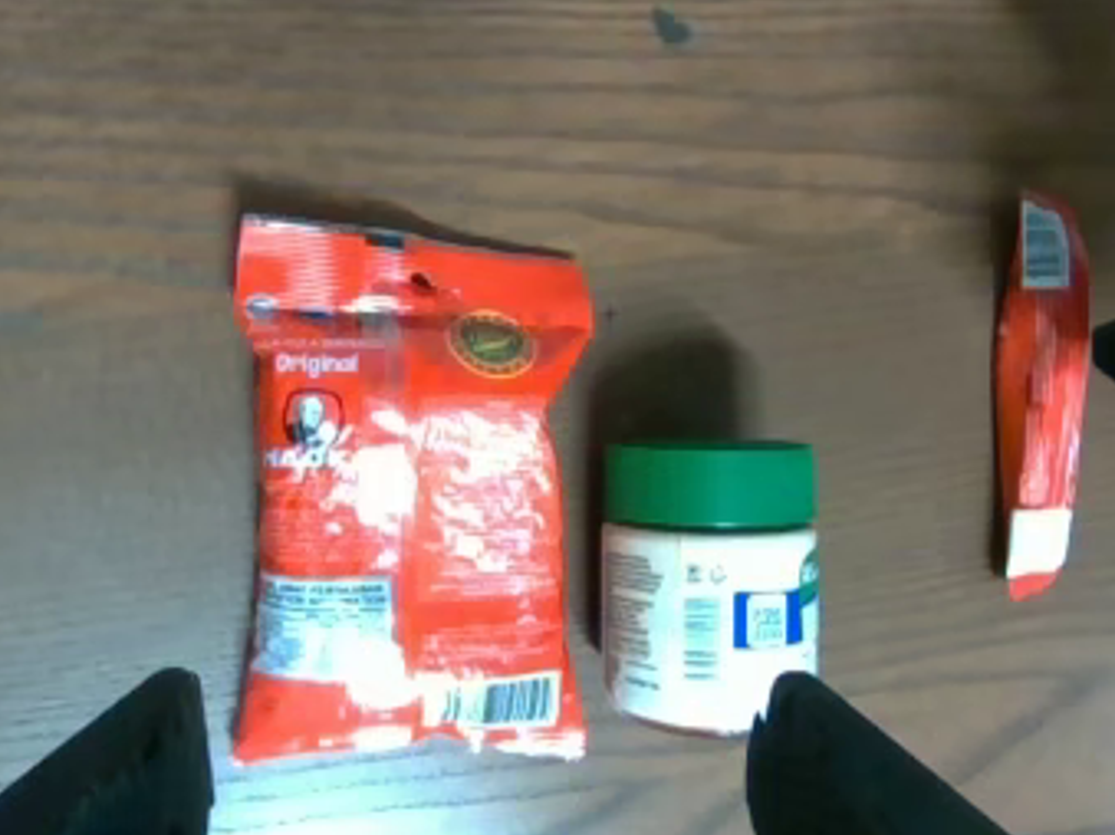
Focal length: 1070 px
In the photo, does the green ribbed lid lie right or left of the thin red crinkly packet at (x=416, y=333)?
a: left b: right
Answer: b
Given the location of the thin red crinkly packet at (x=416, y=333), what camera-frame translation (left/right, up/down, forward/back) would bring the barcode at (x=1044, y=241) to it?
a: right: 9.2 in; down: 1.4 in; back: 3.0 in b: right: 9.2 in; up: 1.4 in; back: 3.0 in c: left: 9.2 in; down: 1.4 in; back: 3.0 in d: left: 9.2 in; up: 1.4 in; back: 3.0 in
Answer: c
In this photo, which way must the green ribbed lid travel vertically to reach the thin red crinkly packet: up or down?
a: up b: down
Answer: a
Is the green ribbed lid too wide to fit in a gripper that opens to 0.5 in?
a: Yes b: No
Answer: a
